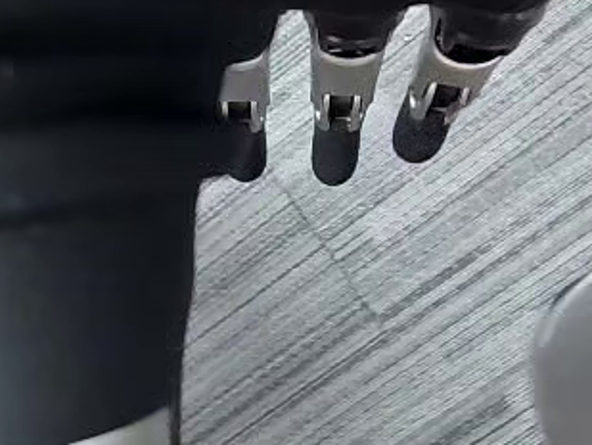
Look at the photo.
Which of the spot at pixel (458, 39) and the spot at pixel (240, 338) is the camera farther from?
the spot at pixel (240, 338)

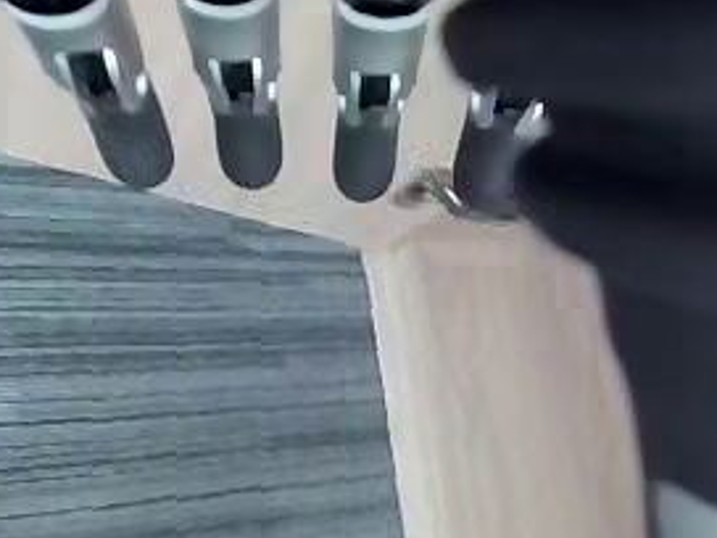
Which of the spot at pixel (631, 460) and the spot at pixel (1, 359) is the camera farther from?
the spot at pixel (631, 460)

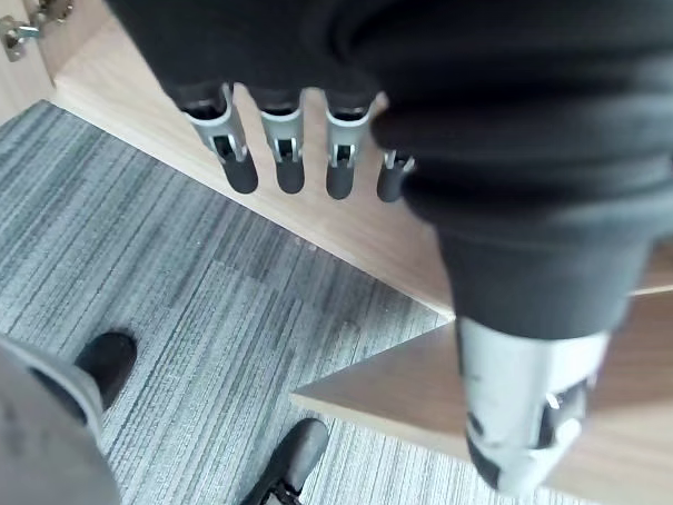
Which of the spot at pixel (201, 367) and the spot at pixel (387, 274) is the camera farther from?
the spot at pixel (387, 274)

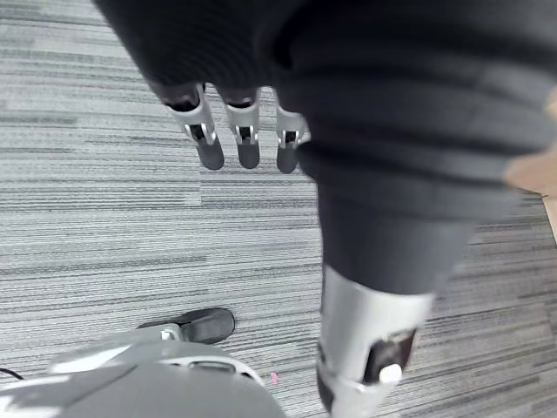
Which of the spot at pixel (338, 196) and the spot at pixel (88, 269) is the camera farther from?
the spot at pixel (88, 269)

